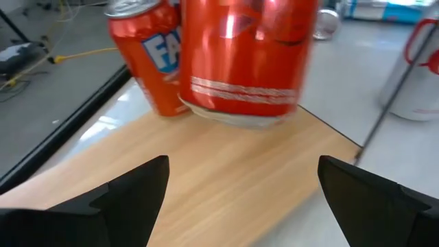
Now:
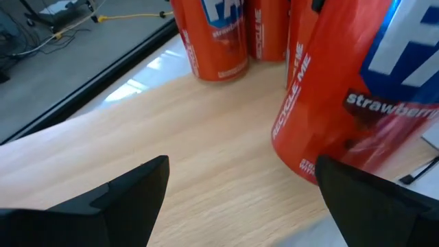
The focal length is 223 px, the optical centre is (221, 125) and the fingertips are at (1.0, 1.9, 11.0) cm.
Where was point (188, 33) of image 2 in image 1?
[142, 79]
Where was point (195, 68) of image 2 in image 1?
[154, 106]
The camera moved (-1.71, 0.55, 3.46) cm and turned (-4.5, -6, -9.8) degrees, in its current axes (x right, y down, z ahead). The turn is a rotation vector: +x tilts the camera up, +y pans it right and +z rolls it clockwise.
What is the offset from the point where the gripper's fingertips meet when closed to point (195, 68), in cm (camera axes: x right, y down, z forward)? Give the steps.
Same point in image 1: (154, 106)
Lens distortion: small
Without the rotation = (154, 106) rotated by (4.5, 6, 9.8) degrees = (184, 80)
Parallax in y = 80 - 68 = 12 px
Pixels from centre = 80 - 125 = -45 px
Depth = (focal length * move down - pixels from centre * move ahead) / parallax = (223 * 0.55 - (-45) * 3.46) / 12 = (122.65 - (-155.7)) / 12 = 278.35 / 12 = 23.2 cm
Right of the camera = (x - centre x) * depth / focal length = (195 - 221) * 23.2 / 223 = -2.7 cm
Down from the camera = (y - centre y) * depth / focal length = (68 - 125) * 23.2 / 223 = -5.9 cm
From the fingertips = (right, down, depth) - fingertips = (-2.7, -5.9, 23.2) - (1.0, 1.9, 11.0) = (-3.7, -7.8, 12.2) cm
Is that point where the fingertips would close? no
